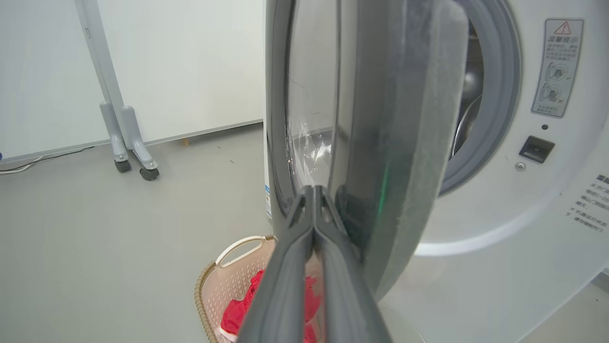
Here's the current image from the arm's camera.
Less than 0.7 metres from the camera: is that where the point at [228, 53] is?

Nope

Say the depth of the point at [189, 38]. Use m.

Estimated at 0.891 metres.

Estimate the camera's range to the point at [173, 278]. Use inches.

Maybe 23.5 inches.

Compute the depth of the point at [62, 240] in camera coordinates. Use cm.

Estimated at 69.7 centimetres.

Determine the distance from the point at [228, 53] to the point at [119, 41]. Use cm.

roughly 39.4 centimetres

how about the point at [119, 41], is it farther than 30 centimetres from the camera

Yep

